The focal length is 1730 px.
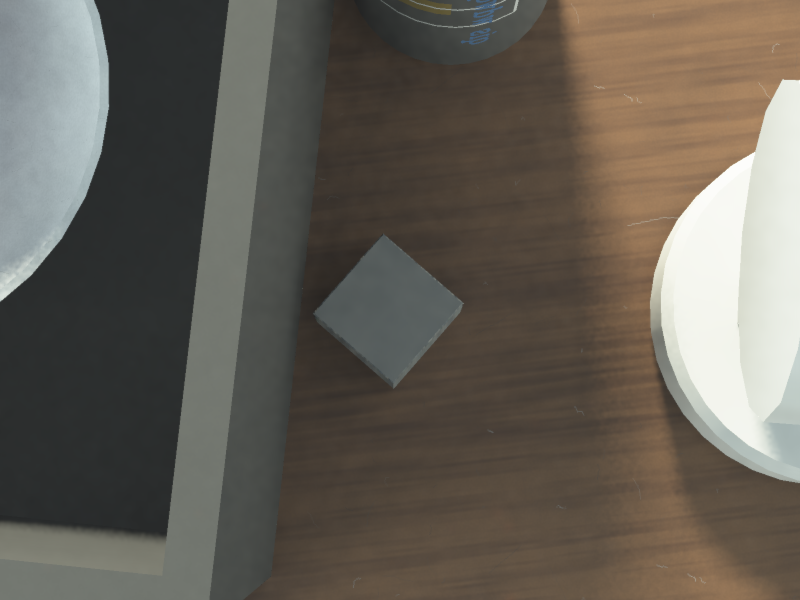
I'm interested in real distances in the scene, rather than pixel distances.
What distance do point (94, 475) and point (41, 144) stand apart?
0.431 ft

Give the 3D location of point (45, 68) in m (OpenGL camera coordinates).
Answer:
(-0.123, 0.080, -0.600)

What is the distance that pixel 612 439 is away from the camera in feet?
2.149

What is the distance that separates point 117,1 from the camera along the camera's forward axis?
0.669 m

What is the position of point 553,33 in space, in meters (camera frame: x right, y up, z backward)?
(0.060, 0.104, -0.670)

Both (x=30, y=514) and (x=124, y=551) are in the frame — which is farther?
(x=30, y=514)

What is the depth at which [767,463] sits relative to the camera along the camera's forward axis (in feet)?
2.039

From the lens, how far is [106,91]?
576 millimetres

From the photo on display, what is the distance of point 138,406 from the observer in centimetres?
65.3

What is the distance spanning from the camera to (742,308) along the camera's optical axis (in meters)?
0.531

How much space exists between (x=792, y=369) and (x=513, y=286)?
21.3 cm

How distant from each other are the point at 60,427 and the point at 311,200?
12.8 centimetres

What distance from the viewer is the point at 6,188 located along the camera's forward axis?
23.64 inches

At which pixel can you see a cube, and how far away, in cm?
(388,310), 62.1 cm

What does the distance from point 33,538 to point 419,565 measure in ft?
0.568

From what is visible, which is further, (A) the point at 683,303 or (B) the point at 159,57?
(B) the point at 159,57

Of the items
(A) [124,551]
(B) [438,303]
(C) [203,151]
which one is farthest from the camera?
(C) [203,151]

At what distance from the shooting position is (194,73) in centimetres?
66.6
